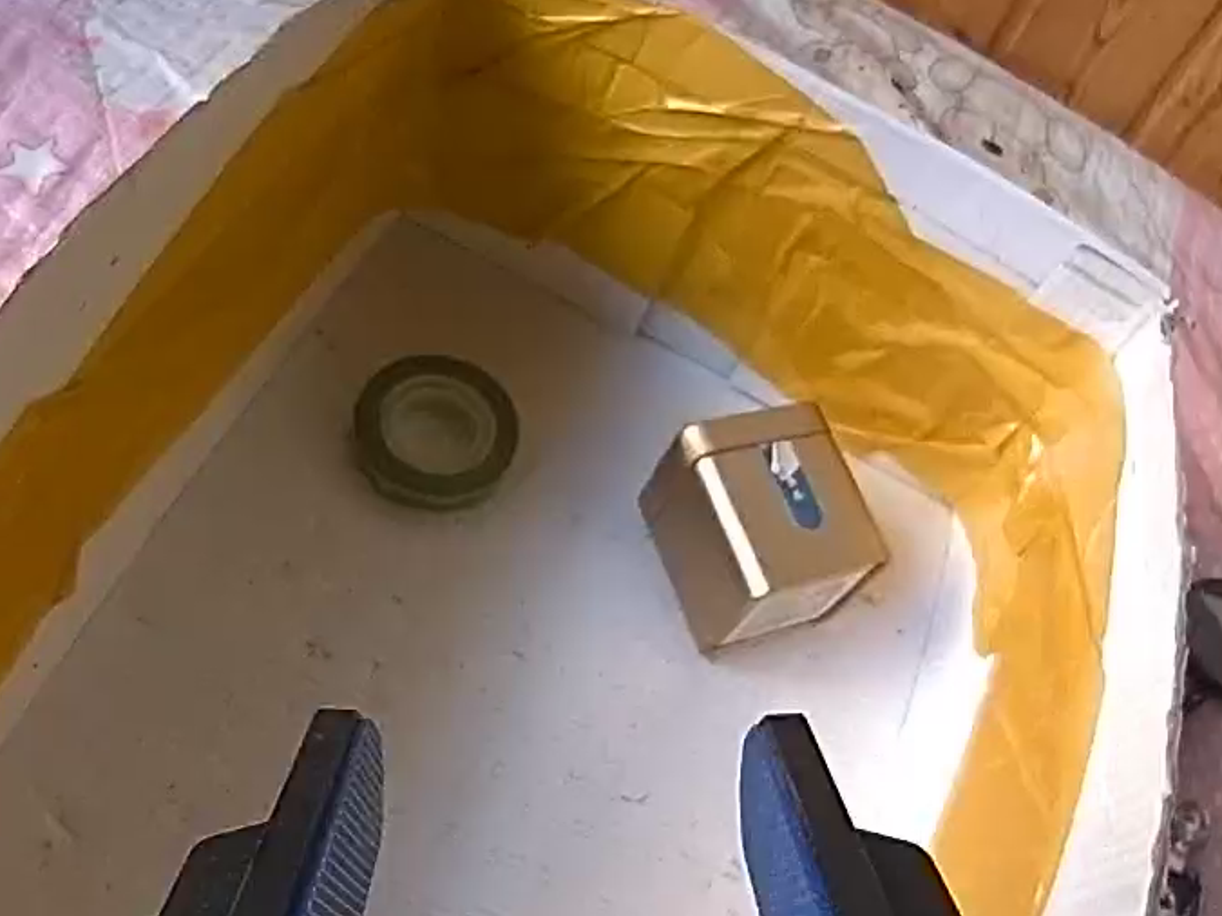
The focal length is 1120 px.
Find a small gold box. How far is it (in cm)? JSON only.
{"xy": [752, 507], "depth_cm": 28.4}
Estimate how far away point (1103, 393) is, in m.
0.282
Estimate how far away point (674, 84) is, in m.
0.287
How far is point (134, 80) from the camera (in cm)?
37.4
